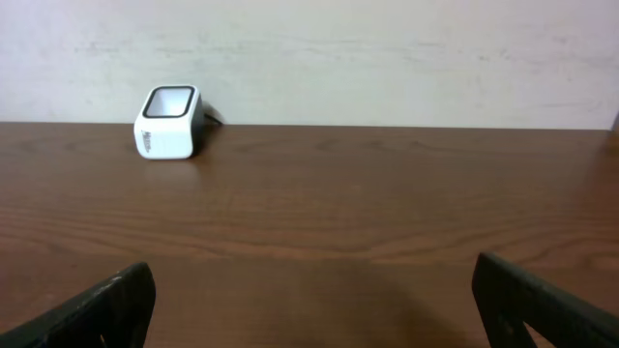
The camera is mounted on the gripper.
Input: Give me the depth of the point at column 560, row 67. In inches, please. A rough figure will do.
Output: Somewhere near 21 in.
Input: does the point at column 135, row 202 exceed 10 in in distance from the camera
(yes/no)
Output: Yes.
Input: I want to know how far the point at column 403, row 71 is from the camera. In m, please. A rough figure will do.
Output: Somewhere near 0.55 m.
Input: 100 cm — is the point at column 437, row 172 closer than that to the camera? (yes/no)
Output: Yes.
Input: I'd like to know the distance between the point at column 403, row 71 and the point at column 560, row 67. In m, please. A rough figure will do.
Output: About 0.26 m, straight-line.
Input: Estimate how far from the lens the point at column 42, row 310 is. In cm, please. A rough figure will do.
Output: 27 cm, roughly.
